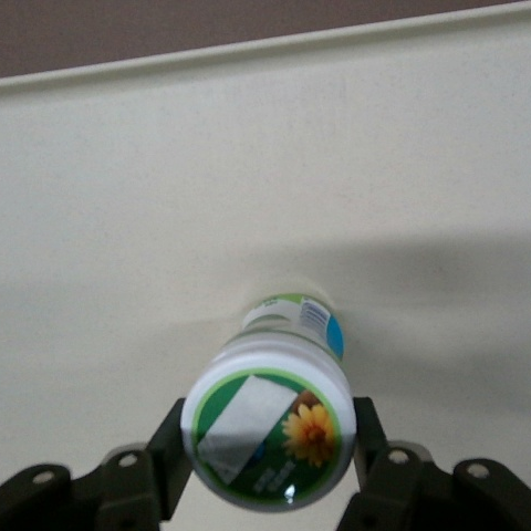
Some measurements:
**How much do the fingers need to go left or right to get in line with the large flat cream-beige tray seen at (x=476, y=154) in inches? Tell me briefly.**
3.4 inches right.

**how far do I still have to push forward to be even with the large flat cream-beige tray seen at (x=476, y=154)
Give it in inches. Tell me briefly.**
Approximately 1.9 inches.

